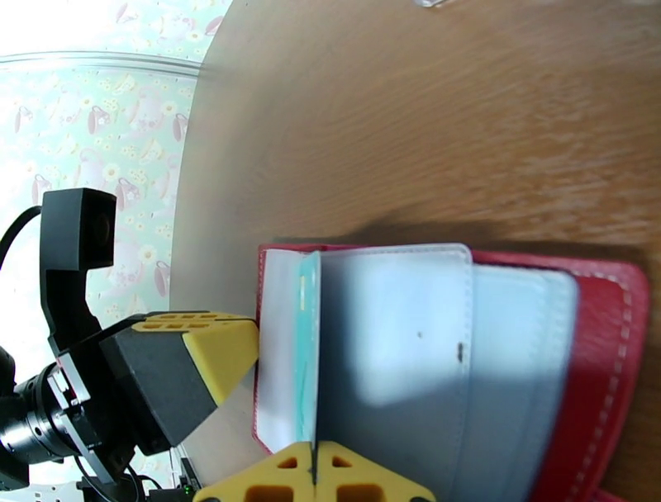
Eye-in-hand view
Out of the red cover at x=615, y=330 and the spot at x=450, y=56, which is closer in?
The red cover at x=615, y=330.
distance camera the spot at x=366, y=317
9.7 cm.
I'd like to know the distance between the spot at x=445, y=426 and the red cover at x=615, y=330.
4.4 cm.
Would you say the spot at x=445, y=426 sits under 13 cm away from the camera?
Yes.
Is the spot at x=463, y=16 or is the spot at x=151, y=396 the farther one from the camera?
The spot at x=151, y=396.
Which one is less deep in the scene, the spot at x=468, y=413 or the spot at x=584, y=443?
The spot at x=584, y=443.
